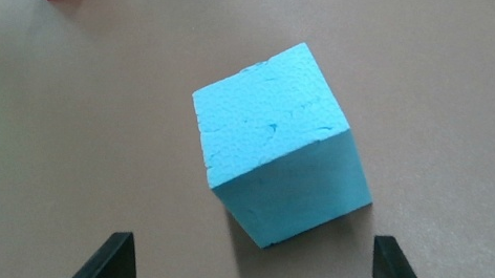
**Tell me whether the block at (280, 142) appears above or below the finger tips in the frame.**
Above

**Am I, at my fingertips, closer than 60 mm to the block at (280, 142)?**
Yes

